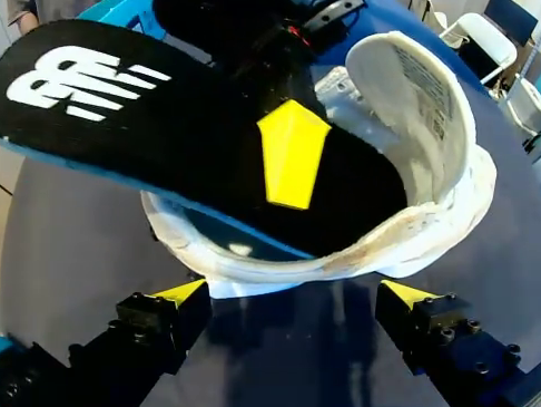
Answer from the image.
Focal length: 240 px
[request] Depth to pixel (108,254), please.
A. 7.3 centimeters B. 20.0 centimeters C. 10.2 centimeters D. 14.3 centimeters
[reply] B. 20.0 centimeters
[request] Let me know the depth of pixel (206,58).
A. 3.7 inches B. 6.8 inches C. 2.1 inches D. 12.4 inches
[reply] D. 12.4 inches
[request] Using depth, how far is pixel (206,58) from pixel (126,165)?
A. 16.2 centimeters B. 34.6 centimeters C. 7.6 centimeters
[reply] B. 34.6 centimeters
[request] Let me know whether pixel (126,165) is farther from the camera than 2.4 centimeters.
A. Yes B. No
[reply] A. Yes
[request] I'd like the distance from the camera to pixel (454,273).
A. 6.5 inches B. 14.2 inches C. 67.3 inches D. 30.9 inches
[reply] A. 6.5 inches
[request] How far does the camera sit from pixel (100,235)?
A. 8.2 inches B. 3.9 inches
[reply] A. 8.2 inches
